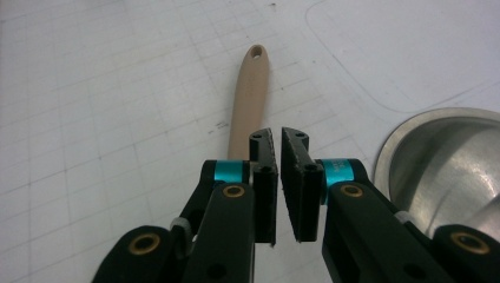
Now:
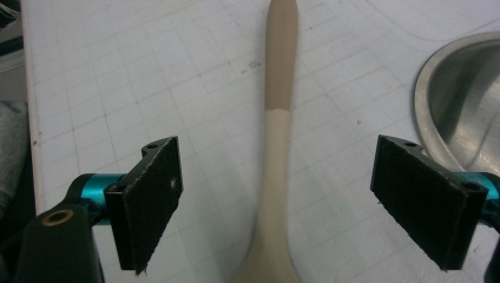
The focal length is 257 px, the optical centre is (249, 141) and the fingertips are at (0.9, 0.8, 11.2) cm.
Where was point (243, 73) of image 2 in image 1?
[210, 134]
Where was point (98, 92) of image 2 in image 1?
[61, 143]
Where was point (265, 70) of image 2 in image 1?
[232, 132]
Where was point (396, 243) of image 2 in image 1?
out of view
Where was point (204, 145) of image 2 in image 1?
[161, 213]
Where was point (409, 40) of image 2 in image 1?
[376, 109]
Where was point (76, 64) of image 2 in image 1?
[42, 109]
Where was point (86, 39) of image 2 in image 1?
[57, 82]
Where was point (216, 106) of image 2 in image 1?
[179, 168]
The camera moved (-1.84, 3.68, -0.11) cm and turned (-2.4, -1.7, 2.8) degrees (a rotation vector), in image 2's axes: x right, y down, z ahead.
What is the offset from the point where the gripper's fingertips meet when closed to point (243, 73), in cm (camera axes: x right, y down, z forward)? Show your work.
In image 1: (210, 134)
Lens distortion: small
With the camera's turn undone = (210, 134) rotated by (2.4, 1.7, -2.8) degrees = (217, 125)
Parallax in y = 125 - 73 = 52 px
Pixels from centre = 125 - 141 = -16 px
Depth = (focal length * move down - pixels from centre * move ahead) / parallax = (257 * 3.68 - (-16) * (-0.11)) / 52 = (945.76 - 1.76) / 52 = 944 / 52 = 18.2 cm
Right of the camera = (x - centre x) * depth / focal length = (243 - 249) * 18.2 / 257 = -0.4 cm
Down from the camera = (y - centre y) * depth / focal length = (73 - 141) * 18.2 / 257 = -4.8 cm
From the fingertips = (right, down, depth) - fingertips = (-0.4, -4.8, 18.2) - (0.9, 0.8, 11.2) = (-1.3, -5.6, 7.0) cm
Is that point where the fingertips would close? no
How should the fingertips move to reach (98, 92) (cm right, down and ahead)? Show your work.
In image 1: (61, 143)
Lens distortion: small
With the camera's turn undone = (61, 143) rotated by (2.4, 1.7, -2.8) degrees = (73, 141)
Parallax in y = 141 - 92 = 49 px
Pixels from centre = 141 - 141 = 0 px
Depth = (focal length * move down - pixels from centre * move ahead) / parallax = (257 * 3.68 - 0 * (-0.11)) / 49 = (945.76 - 0) / 49 = 945.76 / 49 = 19.3 cm
Right of the camera ≈ -11.5 cm
Down from the camera ≈ -3.7 cm
From the fingertips = (right, down, depth) - fingertips = (-11.5, -3.7, 19.3) - (0.9, 0.8, 11.2) = (-12.4, -4.5, 8.1) cm
Is that point where the fingertips would close? no
